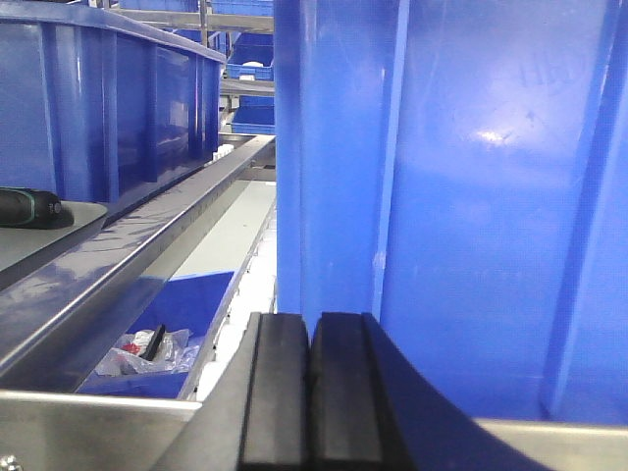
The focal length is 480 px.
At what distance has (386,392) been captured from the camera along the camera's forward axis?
0.263 ft

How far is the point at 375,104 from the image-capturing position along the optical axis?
0.171 m

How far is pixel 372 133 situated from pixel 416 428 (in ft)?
0.403

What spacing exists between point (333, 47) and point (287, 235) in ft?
0.266

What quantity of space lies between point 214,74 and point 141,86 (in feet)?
1.017

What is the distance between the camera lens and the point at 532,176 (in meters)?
0.176

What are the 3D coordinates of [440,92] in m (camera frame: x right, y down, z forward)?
(0.044, -0.043, 0.167)

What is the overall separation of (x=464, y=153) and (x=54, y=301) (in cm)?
19.3

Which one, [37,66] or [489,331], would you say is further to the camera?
[37,66]

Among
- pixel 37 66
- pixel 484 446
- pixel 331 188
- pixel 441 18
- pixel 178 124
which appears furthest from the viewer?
pixel 178 124

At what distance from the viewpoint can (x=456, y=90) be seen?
0.166 meters

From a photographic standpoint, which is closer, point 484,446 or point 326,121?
point 484,446

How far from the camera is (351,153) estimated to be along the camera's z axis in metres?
0.180

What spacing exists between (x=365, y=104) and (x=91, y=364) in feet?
0.610

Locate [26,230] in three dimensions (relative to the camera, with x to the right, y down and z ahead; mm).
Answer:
(-211, 8, 362)

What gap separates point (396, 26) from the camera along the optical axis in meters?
0.159

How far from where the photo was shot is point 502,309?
19.4 centimetres

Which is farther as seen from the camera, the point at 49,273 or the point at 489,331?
the point at 49,273

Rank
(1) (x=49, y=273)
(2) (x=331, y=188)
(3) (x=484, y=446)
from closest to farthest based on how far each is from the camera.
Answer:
(3) (x=484, y=446) → (2) (x=331, y=188) → (1) (x=49, y=273)

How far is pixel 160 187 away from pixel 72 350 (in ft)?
1.197

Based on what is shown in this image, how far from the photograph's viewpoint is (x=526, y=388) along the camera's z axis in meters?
0.205

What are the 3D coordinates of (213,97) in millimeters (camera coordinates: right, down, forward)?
(-161, -198, 791)

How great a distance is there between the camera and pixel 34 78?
374 millimetres
